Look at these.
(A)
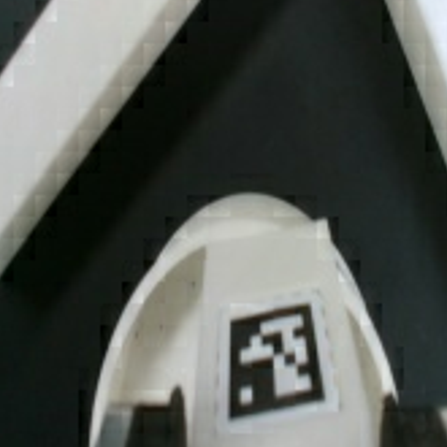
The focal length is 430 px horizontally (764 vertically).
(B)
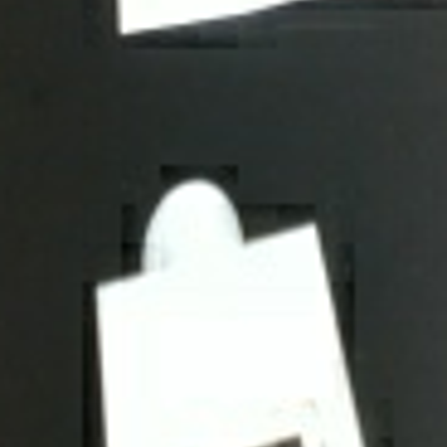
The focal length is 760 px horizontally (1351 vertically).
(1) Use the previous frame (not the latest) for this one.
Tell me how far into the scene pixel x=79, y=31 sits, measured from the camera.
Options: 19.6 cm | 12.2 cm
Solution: 12.2 cm
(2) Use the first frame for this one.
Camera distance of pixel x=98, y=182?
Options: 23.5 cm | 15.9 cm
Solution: 15.9 cm
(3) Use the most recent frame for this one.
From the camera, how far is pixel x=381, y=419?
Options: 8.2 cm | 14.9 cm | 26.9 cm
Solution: 14.9 cm
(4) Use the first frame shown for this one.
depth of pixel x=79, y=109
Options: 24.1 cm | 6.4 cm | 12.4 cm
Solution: 12.4 cm
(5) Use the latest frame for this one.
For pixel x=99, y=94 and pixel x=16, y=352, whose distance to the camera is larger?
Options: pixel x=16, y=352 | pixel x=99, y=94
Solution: pixel x=99, y=94
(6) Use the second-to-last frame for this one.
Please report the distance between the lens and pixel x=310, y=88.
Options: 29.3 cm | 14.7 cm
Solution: 14.7 cm
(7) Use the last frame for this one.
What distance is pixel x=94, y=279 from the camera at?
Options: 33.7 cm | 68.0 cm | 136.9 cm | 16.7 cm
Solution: 16.7 cm
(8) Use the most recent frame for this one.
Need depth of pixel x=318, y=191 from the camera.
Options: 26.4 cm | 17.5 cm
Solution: 17.5 cm
